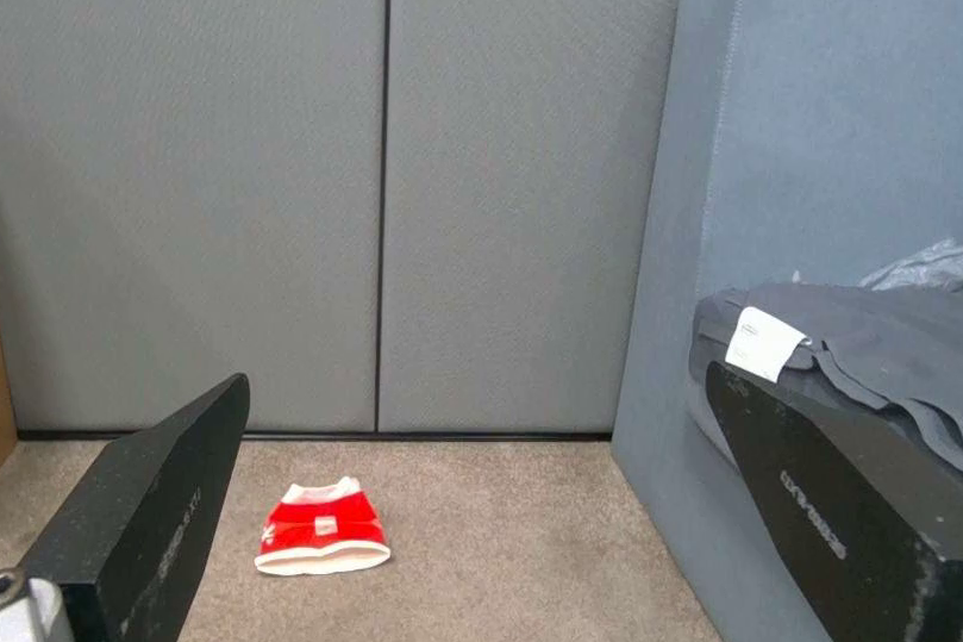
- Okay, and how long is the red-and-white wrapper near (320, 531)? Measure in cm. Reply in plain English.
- It's 15.6 centimeters long.
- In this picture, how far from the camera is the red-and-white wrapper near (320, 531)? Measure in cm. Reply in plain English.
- Around 77.9 centimeters.
